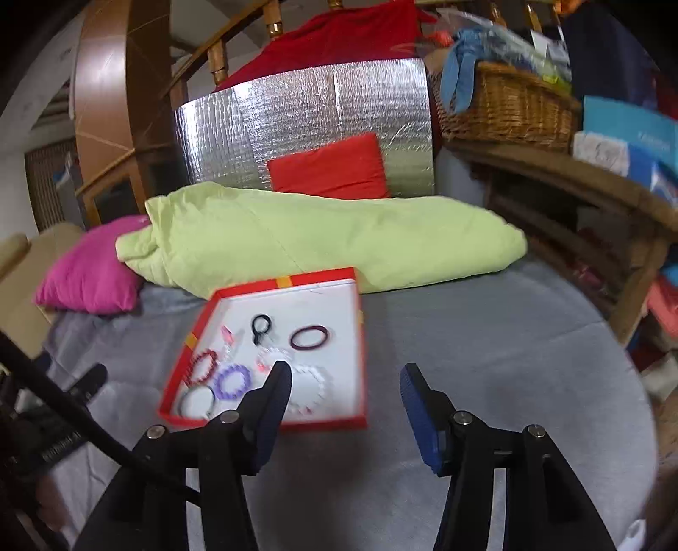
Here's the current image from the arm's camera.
<question>Which sits further from the lens, the point at [229, 370] or the point at [387, 498]? Answer in a sentence.</question>
<answer>The point at [229, 370] sits farther back.</answer>
<question>From this vantage point, how far off is the point at [147, 158] (centimetres)? Answer in a sentence.</question>
<answer>It's roughly 66.9 cm from the lens.</answer>
<question>how far apart the point at [147, 158] and the point at [517, 328]
(Unit: centimetres) Tell me briefly.</question>
<answer>Somewhere around 120.4 cm.</answer>
